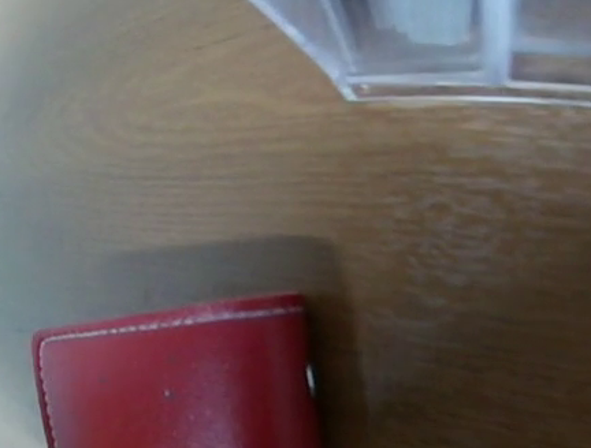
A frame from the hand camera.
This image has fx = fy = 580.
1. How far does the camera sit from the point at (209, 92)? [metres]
0.134 m.
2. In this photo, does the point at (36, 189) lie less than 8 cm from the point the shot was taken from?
Nope.
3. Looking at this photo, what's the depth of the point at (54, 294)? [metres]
0.181 m.
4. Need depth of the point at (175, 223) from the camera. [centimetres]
14.0 cm.
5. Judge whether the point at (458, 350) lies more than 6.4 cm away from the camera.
Yep.
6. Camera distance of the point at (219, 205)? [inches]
5.1 in.
